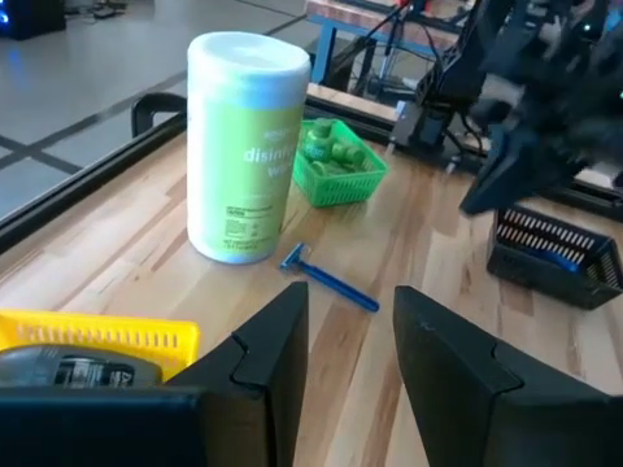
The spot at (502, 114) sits 364 millimetres from the camera.
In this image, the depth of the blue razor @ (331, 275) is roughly 469 millimetres.
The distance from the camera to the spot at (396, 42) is 1666 millimetres.
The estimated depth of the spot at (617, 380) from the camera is 429 millimetres.
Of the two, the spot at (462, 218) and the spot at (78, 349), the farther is the spot at (462, 218).
